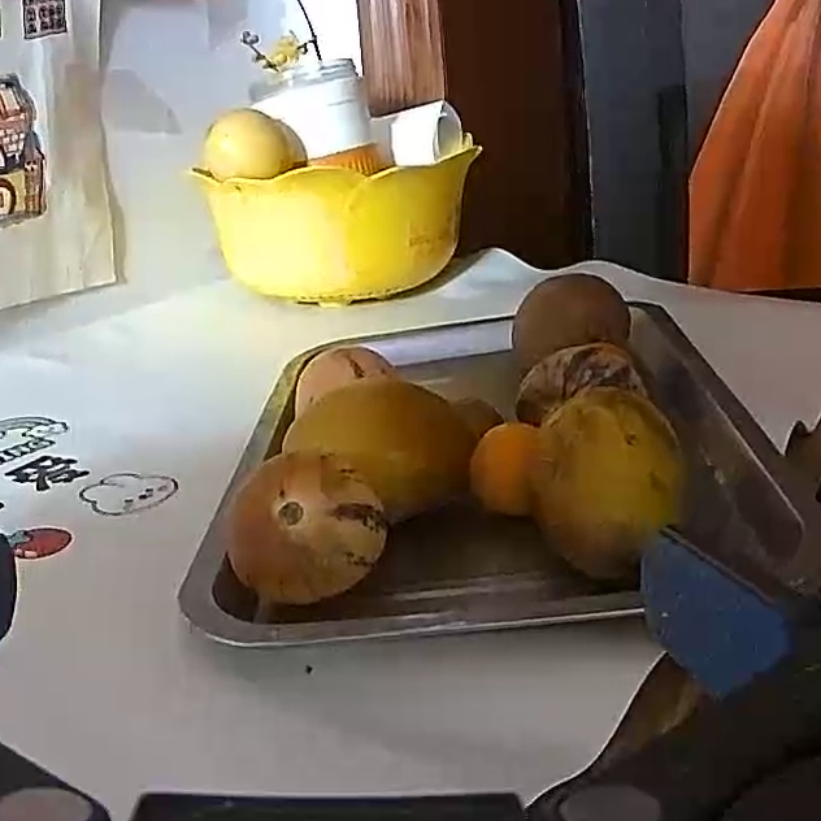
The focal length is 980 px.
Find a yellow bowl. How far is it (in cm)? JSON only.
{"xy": [313, 233], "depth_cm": 62.9}
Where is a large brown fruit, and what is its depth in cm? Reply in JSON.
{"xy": [305, 520], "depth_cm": 28.9}
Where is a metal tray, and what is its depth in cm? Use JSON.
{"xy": [464, 568], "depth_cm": 30.8}
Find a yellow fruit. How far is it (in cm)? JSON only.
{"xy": [609, 468], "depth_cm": 27.8}
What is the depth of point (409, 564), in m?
0.317
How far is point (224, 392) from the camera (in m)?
0.517
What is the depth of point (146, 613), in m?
0.302
